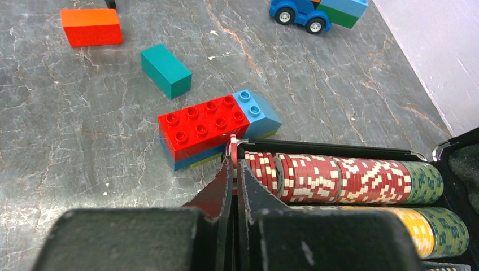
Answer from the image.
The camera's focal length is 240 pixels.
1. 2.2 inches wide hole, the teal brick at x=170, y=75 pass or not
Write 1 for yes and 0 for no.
1
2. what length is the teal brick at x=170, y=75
~2.2 inches.
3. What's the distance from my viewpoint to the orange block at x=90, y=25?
~9.4 inches.
